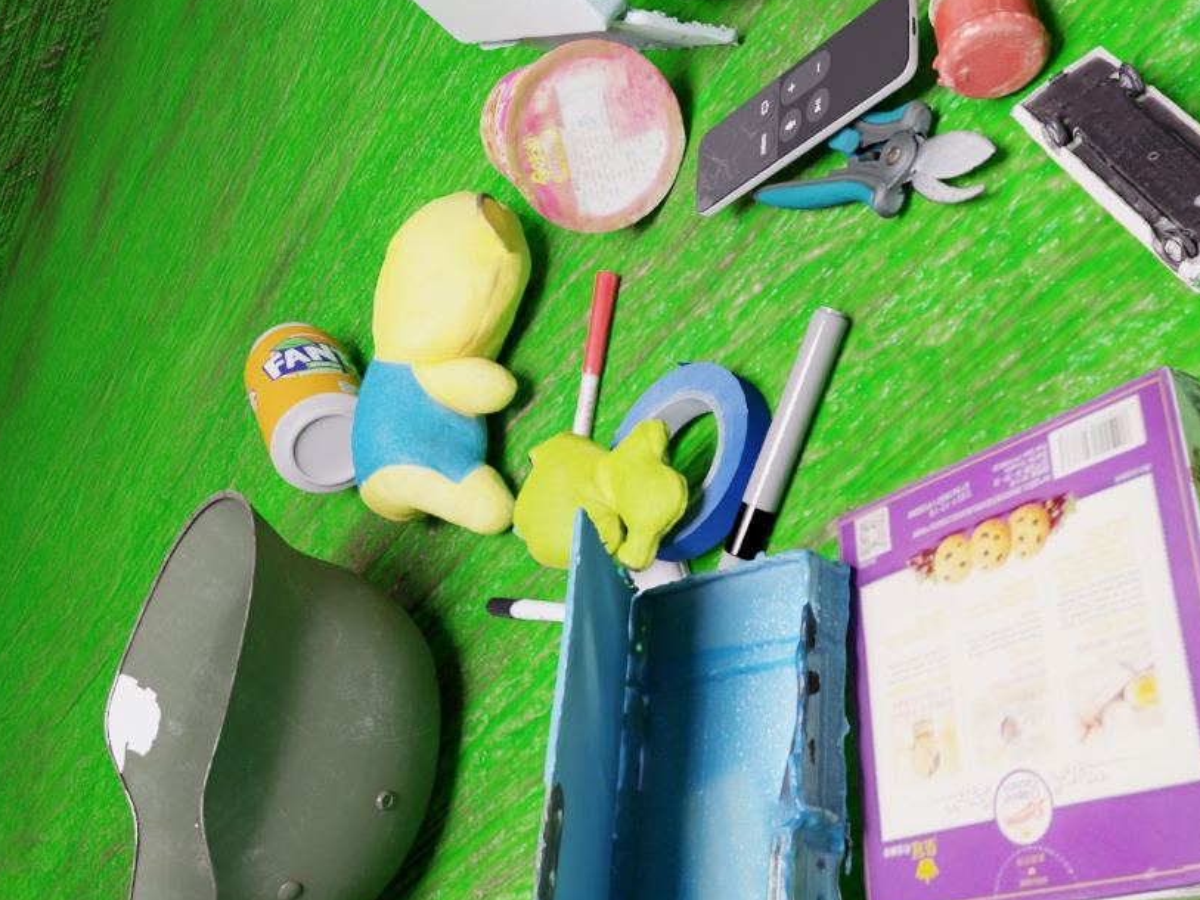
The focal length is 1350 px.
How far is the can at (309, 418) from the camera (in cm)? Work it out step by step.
Edge pixels: (301, 322), (301, 490)
Real span parallel to the image plane: about 12.2 cm
Span in pixels = 490 - 322 = 168 px
Depth = focal length * real span / span in pixels = 1350 * 12.2 / 168 = 98.0 cm
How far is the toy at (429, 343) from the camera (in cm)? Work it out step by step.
Edge pixels: (455, 192), (432, 516)
Real span parallel to the image plane: about 19.6 cm
Span in pixels = sqrt((455 - 432)^2 + (516 - 192)^2) = 325 px
Depth = focal length * real span / span in pixels = 1350 * 19.6 / 325 = 81.4 cm
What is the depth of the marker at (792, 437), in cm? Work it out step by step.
Edge pixels: (833, 308), (735, 564)
Real span parallel to the image plane: about 11.7 cm
Span in pixels = sqrt((833 - 735)^2 + (564 - 308)^2) = 274 px
Depth = focal length * real span / span in pixels = 1350 * 11.7 / 274 = 57.6 cm
